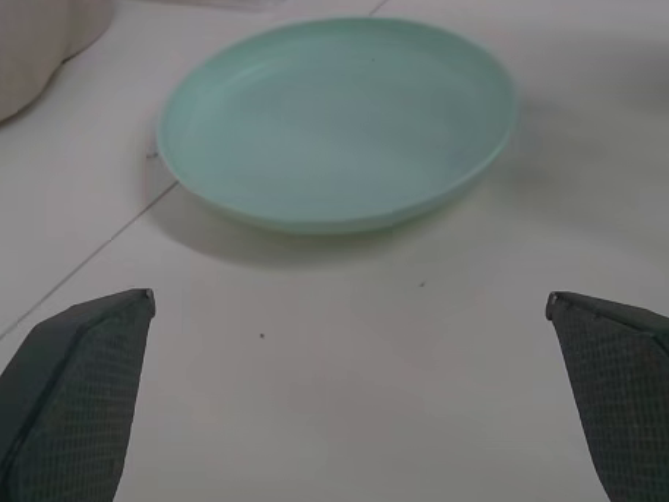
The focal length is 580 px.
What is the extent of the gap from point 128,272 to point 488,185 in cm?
17.4

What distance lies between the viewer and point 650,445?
77mm

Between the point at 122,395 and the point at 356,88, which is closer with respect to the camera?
the point at 122,395

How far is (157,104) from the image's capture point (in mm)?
364

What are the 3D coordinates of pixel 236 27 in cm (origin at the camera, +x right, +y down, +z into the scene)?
(-7.3, -16.6, 42.7)

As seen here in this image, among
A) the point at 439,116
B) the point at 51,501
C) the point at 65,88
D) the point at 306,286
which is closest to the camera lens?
the point at 51,501

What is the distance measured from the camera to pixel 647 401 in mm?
77

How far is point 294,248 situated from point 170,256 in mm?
59

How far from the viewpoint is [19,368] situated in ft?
0.220

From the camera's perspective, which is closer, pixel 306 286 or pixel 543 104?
pixel 306 286

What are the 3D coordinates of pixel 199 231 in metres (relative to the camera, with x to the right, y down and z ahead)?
(-0.065, -0.009, 0.276)

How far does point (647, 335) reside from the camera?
79mm

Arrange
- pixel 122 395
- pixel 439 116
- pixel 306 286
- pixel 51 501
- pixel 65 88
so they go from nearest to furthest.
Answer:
1. pixel 51 501
2. pixel 122 395
3. pixel 306 286
4. pixel 439 116
5. pixel 65 88

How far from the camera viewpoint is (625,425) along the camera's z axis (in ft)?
0.270

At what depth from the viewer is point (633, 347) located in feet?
0.266

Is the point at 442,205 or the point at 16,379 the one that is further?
the point at 442,205

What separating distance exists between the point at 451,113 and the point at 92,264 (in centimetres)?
20.1

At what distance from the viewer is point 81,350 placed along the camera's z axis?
0.070m

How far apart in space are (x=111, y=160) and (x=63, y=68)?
13.0 centimetres

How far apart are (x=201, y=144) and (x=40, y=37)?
0.171m

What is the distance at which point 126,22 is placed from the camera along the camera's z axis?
0.447 metres

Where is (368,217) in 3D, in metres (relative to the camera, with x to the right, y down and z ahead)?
(0.014, -0.014, 0.248)

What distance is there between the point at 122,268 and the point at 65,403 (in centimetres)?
21.0
